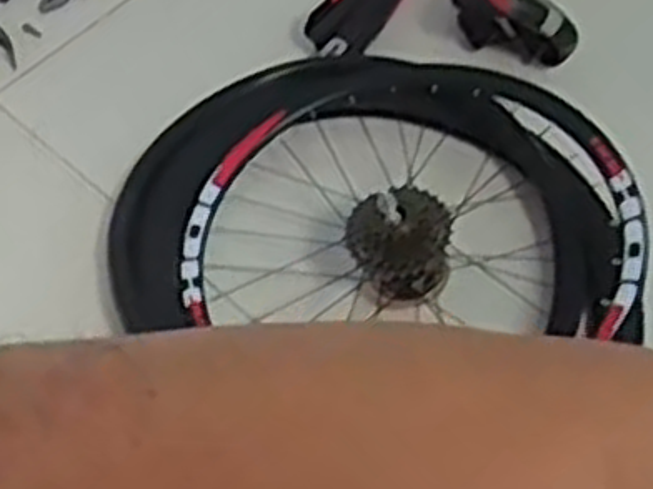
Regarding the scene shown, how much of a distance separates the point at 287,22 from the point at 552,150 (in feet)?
1.232

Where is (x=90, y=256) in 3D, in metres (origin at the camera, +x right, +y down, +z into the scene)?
(-0.246, 0.013, 1.201)

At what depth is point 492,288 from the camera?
1.131 m

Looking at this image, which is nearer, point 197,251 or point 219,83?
point 197,251

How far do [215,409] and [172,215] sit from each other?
94.8 cm

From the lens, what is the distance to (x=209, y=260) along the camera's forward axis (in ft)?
4.022

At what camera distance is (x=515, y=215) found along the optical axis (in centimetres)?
130.0

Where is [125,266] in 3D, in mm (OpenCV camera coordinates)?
(-203, 23, 1169)

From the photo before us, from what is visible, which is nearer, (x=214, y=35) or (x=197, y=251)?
(x=197, y=251)

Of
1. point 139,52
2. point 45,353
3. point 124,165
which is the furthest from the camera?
point 139,52

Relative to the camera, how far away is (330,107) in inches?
51.65

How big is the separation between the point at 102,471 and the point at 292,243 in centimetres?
94.8

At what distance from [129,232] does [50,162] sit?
0.480ft

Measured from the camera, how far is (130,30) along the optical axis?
1390 mm

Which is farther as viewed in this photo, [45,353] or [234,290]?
[234,290]

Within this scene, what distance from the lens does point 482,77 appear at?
125.9 cm

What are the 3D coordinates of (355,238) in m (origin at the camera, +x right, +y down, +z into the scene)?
(0.028, -0.006, 1.163)

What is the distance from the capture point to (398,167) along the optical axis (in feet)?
4.034

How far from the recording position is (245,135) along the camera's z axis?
4.263 ft

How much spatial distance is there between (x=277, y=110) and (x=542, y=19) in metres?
0.308

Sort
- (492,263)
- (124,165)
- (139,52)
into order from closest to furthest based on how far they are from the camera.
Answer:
(492,263) → (124,165) → (139,52)

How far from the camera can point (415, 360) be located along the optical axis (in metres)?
0.311
